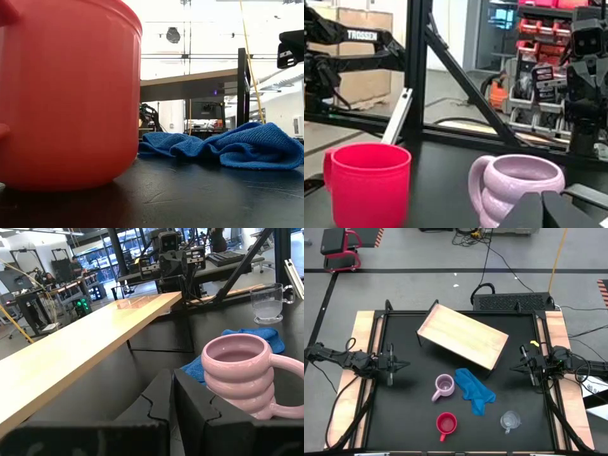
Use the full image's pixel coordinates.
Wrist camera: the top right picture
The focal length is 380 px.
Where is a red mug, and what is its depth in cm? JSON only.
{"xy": [370, 187], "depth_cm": 40.1}
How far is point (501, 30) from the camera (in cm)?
478.0
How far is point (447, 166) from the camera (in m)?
0.665
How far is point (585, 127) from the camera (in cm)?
73.3
